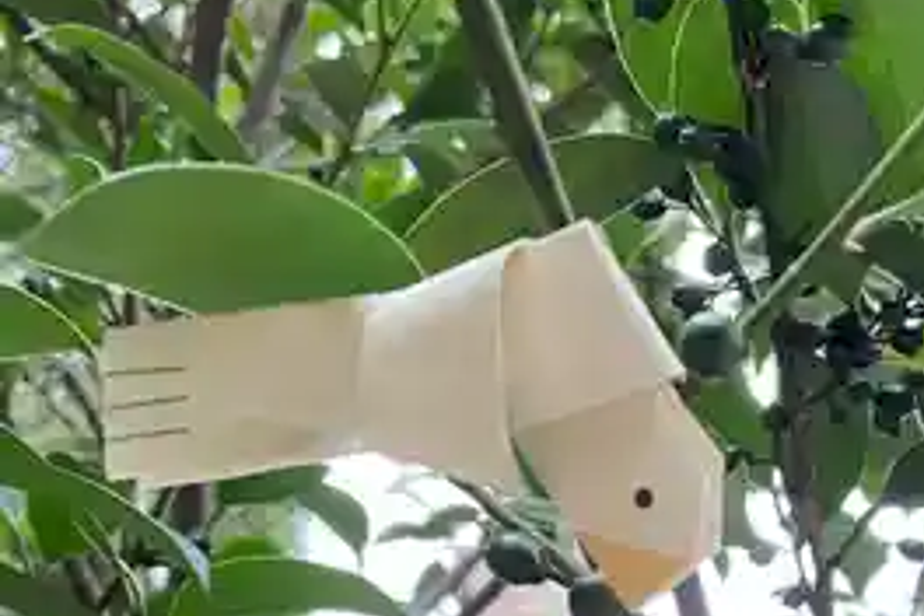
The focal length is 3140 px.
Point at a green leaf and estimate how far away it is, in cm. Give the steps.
Pixel: (222, 239)
Edge pixels: (36, 229), (411, 257)
Size in the image = √((411 − 36)² + (257 − 229)²) = 376 px
True size ≈ 6.8 cm
Depth = focal length × true size / size in the image = 3140 × 6.8 / 376 = 56.8 cm
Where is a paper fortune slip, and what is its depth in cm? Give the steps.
Pixel: (446, 397)
Edge pixels: (103, 362), (698, 425)
Size in the image = √((698 − 103)² + (425 − 362)²) = 598 px
True size ≈ 10.8 cm
Depth = focal length × true size / size in the image = 3140 × 10.8 / 598 = 56.7 cm
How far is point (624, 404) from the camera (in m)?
0.564
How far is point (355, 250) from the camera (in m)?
0.574
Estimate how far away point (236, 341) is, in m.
0.576
